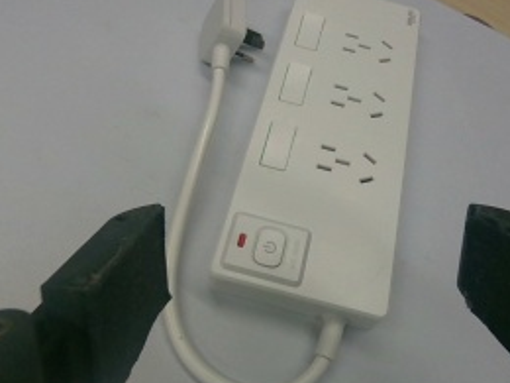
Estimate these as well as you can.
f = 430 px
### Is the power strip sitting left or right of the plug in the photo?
Right

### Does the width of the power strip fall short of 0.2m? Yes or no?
Yes

